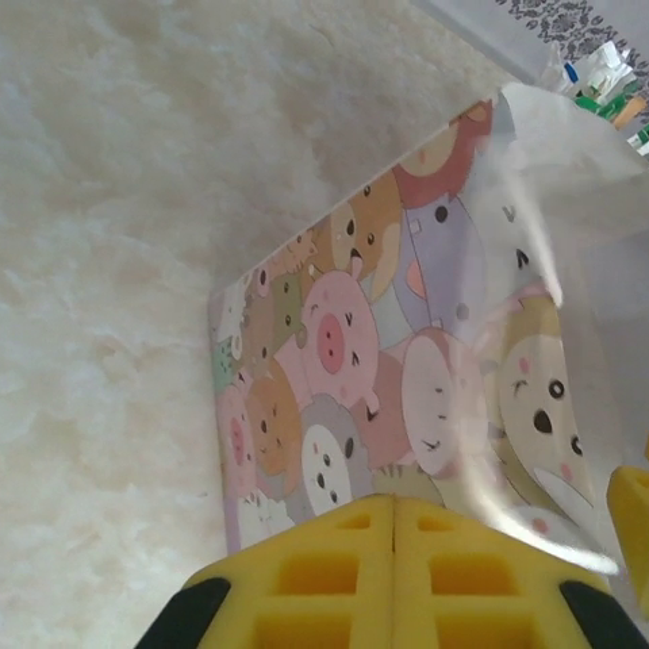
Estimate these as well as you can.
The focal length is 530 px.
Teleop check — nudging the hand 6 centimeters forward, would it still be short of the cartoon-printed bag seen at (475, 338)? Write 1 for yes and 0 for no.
1
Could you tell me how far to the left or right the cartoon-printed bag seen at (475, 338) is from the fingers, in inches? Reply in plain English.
Relative to the jaws, the side-to-side position of the cartoon-printed bag seen at (475, 338) is 1.0 inches right.
